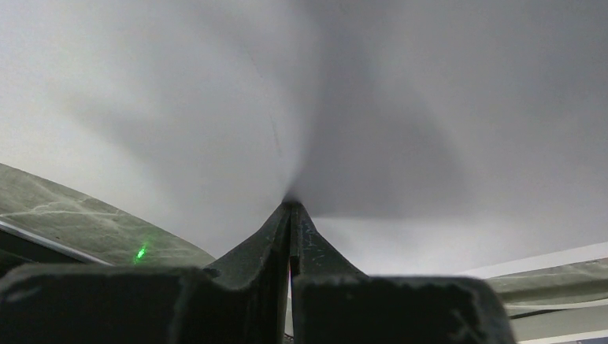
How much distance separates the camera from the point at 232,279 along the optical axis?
6.9 centimetres

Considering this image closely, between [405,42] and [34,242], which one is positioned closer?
[405,42]

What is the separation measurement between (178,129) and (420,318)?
106 mm

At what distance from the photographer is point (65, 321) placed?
31 millimetres

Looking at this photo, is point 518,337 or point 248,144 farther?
point 518,337

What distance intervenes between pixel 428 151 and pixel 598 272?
14.4 centimetres

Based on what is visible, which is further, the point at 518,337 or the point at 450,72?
the point at 518,337

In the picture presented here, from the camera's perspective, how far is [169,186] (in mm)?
143

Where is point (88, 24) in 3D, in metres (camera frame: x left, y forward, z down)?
(0.057, 0.090, -0.039)

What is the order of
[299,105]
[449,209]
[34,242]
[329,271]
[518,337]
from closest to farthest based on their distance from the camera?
[329,271] → [299,105] → [449,209] → [34,242] → [518,337]

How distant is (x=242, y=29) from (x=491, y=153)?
0.294 feet

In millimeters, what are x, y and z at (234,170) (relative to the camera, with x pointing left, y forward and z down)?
(27, 132, -1)

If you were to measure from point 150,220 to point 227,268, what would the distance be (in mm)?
105

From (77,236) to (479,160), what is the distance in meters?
0.211

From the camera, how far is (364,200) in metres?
0.139

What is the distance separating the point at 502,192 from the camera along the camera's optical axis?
0.425ft

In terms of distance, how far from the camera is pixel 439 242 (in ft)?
0.523

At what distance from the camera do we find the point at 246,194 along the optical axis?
0.467ft

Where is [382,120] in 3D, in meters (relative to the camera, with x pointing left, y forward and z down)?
(-0.025, 0.108, -0.016)

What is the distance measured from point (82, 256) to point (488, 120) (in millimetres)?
237

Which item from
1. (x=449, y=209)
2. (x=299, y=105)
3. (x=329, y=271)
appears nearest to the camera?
(x=329, y=271)

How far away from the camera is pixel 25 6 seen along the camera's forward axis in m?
0.087

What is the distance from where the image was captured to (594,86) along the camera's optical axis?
93 millimetres
